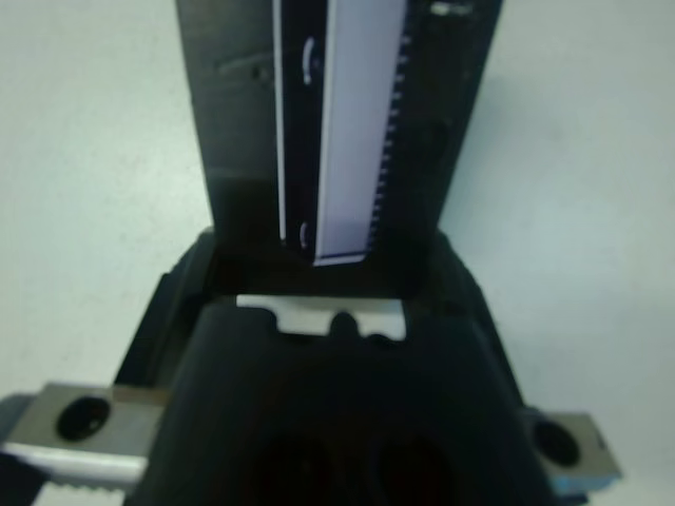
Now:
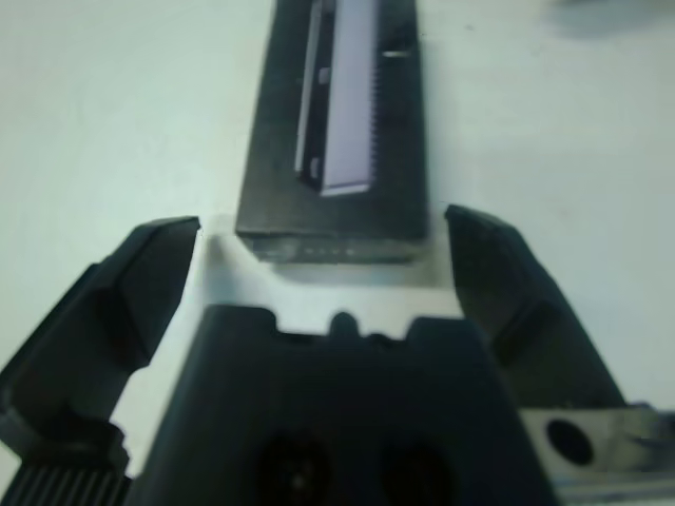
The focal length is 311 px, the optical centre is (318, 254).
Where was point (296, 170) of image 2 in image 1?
moved
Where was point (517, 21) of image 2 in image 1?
out of view
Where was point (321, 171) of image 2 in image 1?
moved
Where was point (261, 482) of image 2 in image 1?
on the gripper
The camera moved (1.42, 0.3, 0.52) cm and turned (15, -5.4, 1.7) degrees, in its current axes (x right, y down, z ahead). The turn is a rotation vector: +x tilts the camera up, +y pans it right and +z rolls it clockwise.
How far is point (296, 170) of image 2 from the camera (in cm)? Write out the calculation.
In image 1: it moved, so can't triangulate
Estimated depth ≈ 11.5 cm
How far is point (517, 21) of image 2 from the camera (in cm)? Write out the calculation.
In image 1: out of view, so can't triangulate
Estimated depth ≈ 16.1 cm
